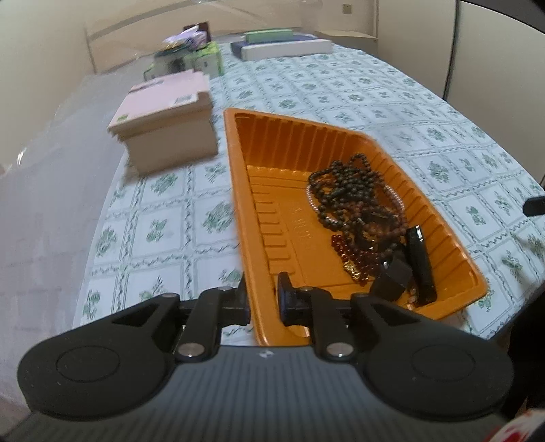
[request] depth of the spot at column 342, row 18
Give it in inches.
[reply] Approximately 61 inches
[request] How far is the spot at column 325, row 53 to the spot at column 342, row 18 (inches)?
[reply] Approximately 51 inches
[request] is the camera less than 10 inches away from the spot at column 82, row 169
Answer yes or no.
[reply] No
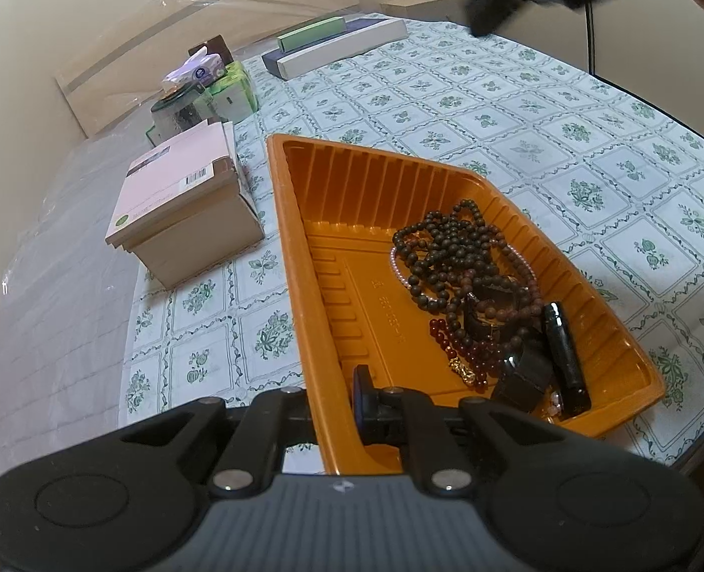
[request] depth of the spot at column 263, row 0
Give it in inches.
[reply] Approximately 54 inches
[request] How far is the spot at column 263, row 0 to the spot at column 448, row 367 (inches)?
[reply] Approximately 74 inches
[request] is the camera less than 25 inches away from the spot at column 159, row 281
Answer yes or no.
[reply] Yes
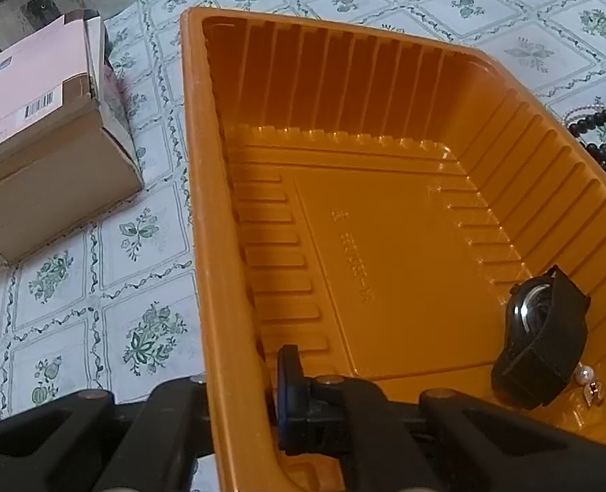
[request] depth of the spot at column 113, row 332
Give it in inches.
[reply] Approximately 13 inches
[request] How far is the spot at column 461, row 109 to the spot at column 112, row 109 (inches)?
[reply] Approximately 11 inches
[request] is the camera less than 20 inches away from the spot at column 428, row 311
Answer yes or no.
[reply] Yes
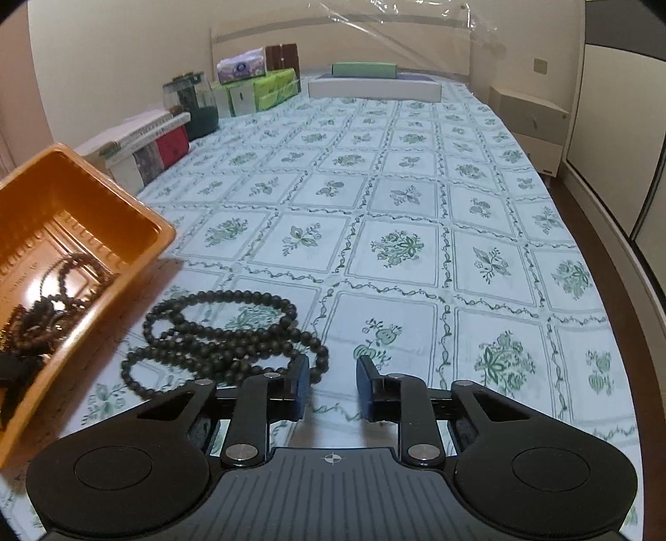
[request] depth of the spot at column 315, row 479
Give it in inches.
[reply] Approximately 2 inches
[request] How far is the spot at column 315, row 479 to the spot at column 376, row 262 (inches)?
[reply] Approximately 8 inches
[request] is the camera less than 2 inches away from the spot at column 260, row 413
Answer yes or no.
[reply] No
